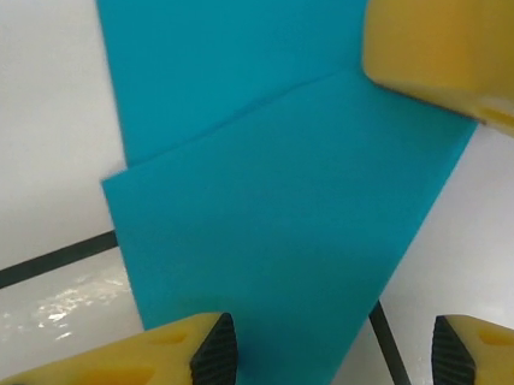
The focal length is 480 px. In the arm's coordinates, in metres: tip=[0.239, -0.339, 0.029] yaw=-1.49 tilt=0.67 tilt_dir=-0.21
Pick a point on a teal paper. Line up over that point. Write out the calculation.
Teal paper: at (272, 199)
Spot straight below the gripper: (314, 320)
Gap right in the image ≈ -0.011 m
Gap up in the image ≈ 0.028 m
Image right, in the arm's axes = (cos(yaw), sin(yaw)) = (cos(-1.49), sin(-1.49)) = (0.081, -0.997)
Image up, in the arm's axes = (-sin(yaw), cos(yaw)) = (0.997, 0.081)
Move = gap right × image right + gap up × image up = -0.011 × (0.081, -0.997) + 0.028 × (0.997, 0.081) = (0.027, 0.013) m
New position = tip + move = (0.239, -0.339) + (0.027, 0.013) = (0.266, -0.326) m
Distance to move = √(0.027² + 0.013²) = 0.030 m
Lined up before the move (within 0.02 m)? 0.030 ≥ 0.02, so no
